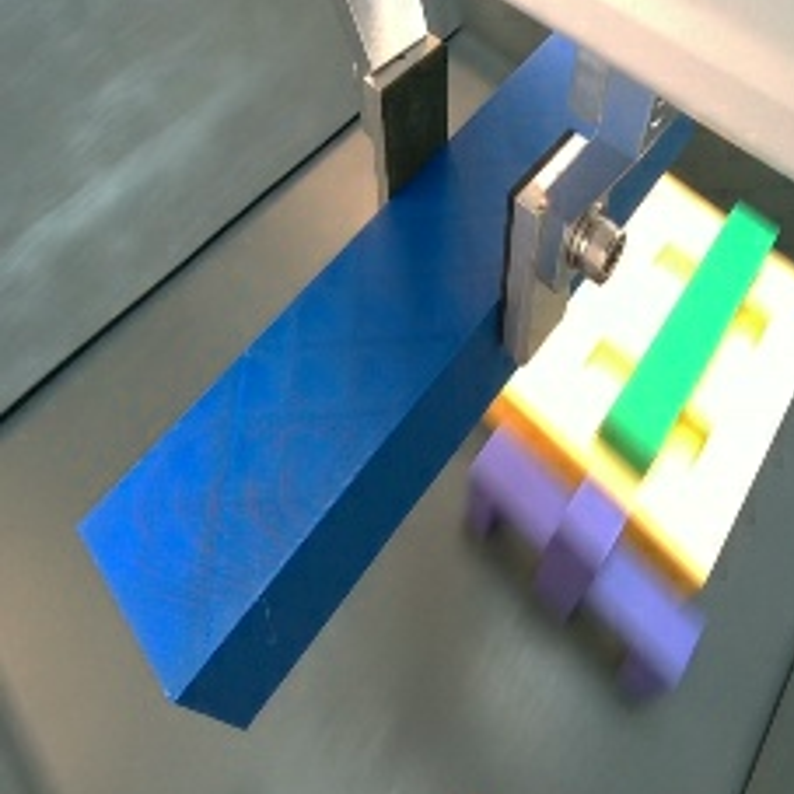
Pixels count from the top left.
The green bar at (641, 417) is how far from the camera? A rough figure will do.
Looks like 14 in.
